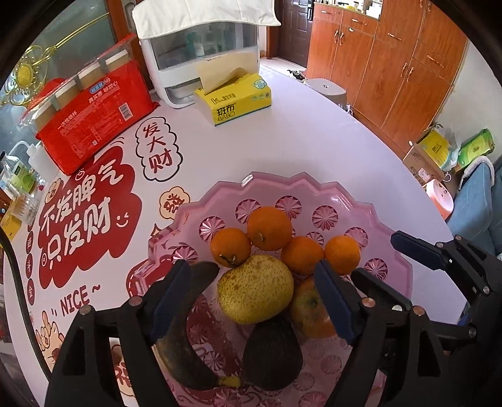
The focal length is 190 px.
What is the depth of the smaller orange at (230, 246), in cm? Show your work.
Actual span ~ 3.8 cm
Edge pixels: (213, 256), (248, 238)
Apparent span = sqrt((248 - 213)**2 + (256 - 238)**2) = 39 px
Depth = focal length * actual span / apparent span = 190 * 3.8 / 39 = 18.5 cm
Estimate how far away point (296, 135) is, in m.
0.32
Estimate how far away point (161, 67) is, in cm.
26.7
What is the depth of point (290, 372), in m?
0.12
